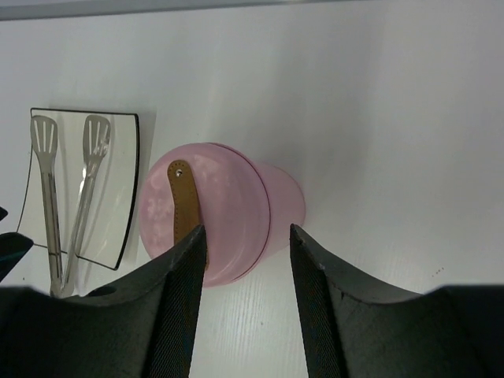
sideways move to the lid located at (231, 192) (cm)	left by 1
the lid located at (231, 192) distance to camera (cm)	21
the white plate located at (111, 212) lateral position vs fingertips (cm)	left by 20
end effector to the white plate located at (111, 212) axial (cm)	18
